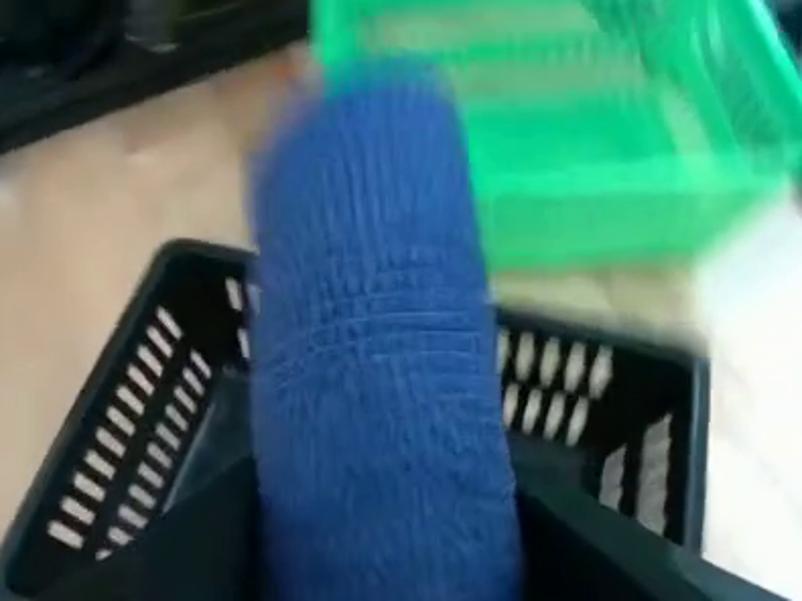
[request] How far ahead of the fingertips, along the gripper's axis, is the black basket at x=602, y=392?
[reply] 7.5 cm
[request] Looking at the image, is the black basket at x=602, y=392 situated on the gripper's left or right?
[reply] Right
